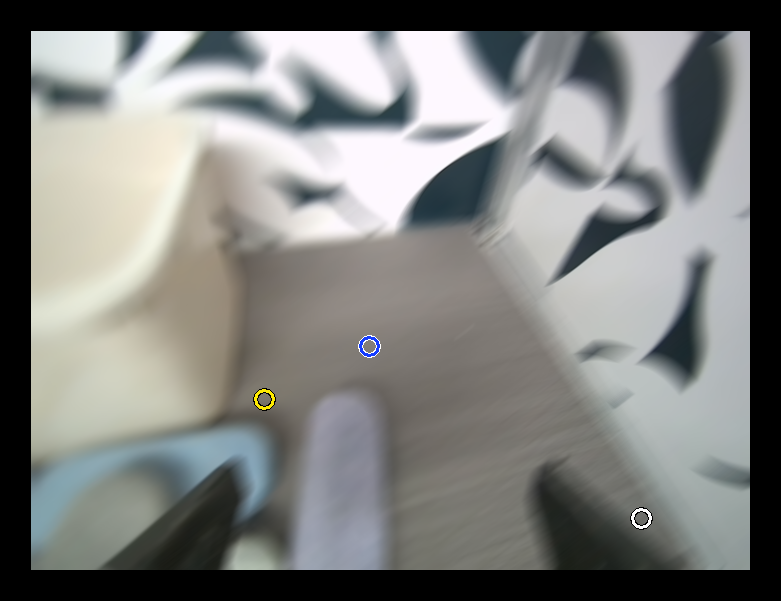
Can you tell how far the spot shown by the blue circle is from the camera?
0.332 metres.
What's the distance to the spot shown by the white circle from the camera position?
0.237 metres.
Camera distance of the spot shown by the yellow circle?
0.291 metres.
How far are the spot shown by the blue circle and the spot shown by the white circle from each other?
0.272 metres.
